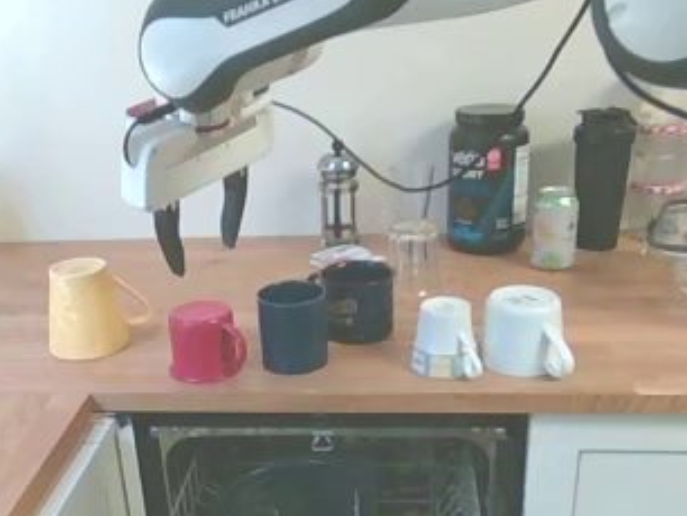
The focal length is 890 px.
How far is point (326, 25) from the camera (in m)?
0.641
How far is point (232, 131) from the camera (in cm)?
94.0
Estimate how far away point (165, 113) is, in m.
0.868
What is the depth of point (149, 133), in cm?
86.1
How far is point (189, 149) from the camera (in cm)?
90.0
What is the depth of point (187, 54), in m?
0.711
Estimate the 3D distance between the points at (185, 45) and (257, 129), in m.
0.265
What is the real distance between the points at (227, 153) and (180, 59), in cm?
23.3
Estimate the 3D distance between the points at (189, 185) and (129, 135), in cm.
9.5
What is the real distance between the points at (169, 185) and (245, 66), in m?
0.220
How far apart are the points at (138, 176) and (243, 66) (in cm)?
20.6
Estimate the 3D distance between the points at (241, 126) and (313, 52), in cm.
16.7
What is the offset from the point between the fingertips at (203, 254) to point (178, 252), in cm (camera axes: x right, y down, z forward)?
-2.4, 0.3, -5.4
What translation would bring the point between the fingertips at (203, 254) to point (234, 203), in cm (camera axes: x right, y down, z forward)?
3.6, -5.6, -1.3
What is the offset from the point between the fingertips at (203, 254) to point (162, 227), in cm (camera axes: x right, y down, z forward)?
-4.0, -2.2, -6.6
